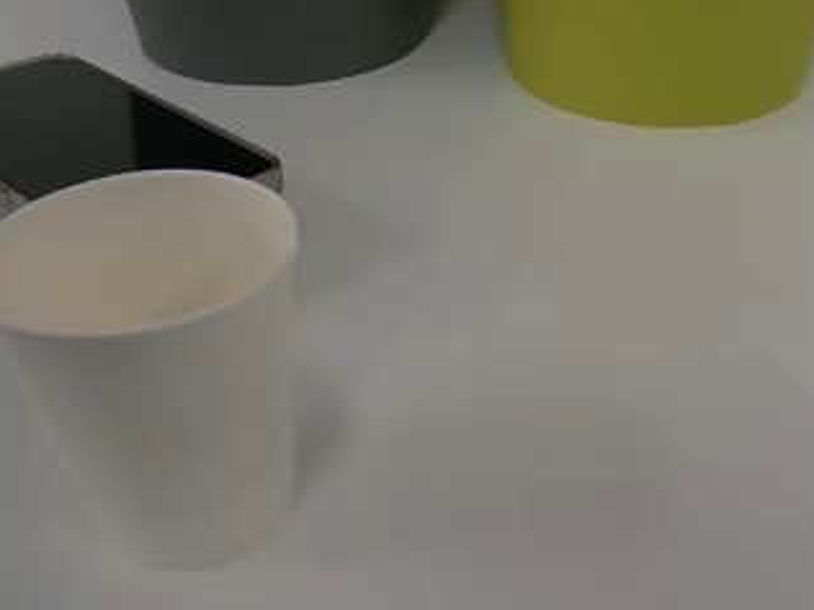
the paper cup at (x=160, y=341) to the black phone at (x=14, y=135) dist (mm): 220
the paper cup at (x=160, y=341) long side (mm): 95
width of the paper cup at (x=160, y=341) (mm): 62
